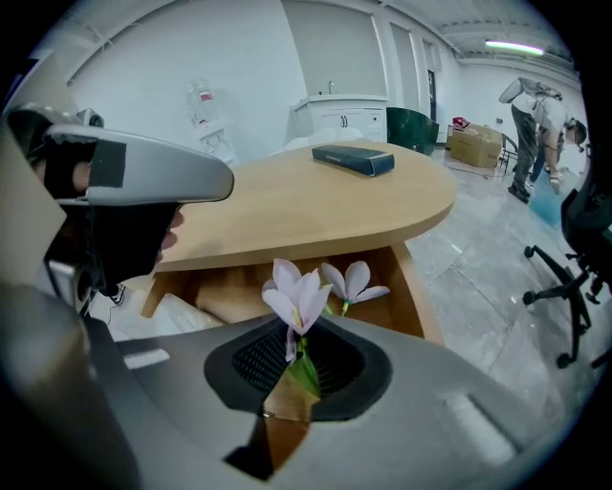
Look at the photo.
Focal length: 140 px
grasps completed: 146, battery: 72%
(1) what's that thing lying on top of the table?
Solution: a dark, long rectangular box
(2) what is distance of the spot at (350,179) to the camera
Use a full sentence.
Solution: The distance between the lens and the spot at (350,179) is 157 mm.
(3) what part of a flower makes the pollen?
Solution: the anther, on the stamen
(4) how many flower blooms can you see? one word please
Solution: two
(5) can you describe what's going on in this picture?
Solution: a gripper is close to a light wooden table with an open drawer, and there are pale pink flowers right in front of it. a dark box sits on the tabletop. in the background there's a white room with a sink counter, a cardboard box and someone bending over on the right.
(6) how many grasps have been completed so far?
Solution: 146 grasps have been completed so far.
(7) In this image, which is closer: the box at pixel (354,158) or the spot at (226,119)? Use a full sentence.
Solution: Between the box at pixel (354,158) and the spot at (226,119), the lens is nearest to the box at pixel (354,158).
